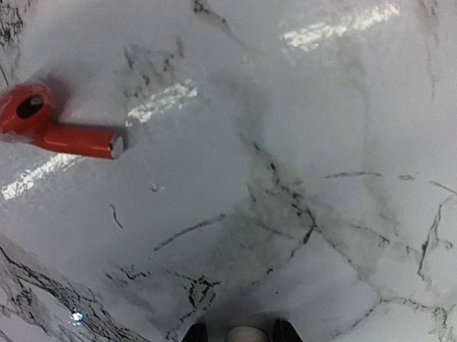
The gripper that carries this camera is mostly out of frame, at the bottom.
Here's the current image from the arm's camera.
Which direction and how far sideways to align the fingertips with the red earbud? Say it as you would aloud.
Two inches to the left.
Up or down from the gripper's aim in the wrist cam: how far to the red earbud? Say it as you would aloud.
Three inches up.
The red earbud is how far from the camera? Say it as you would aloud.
Two inches.
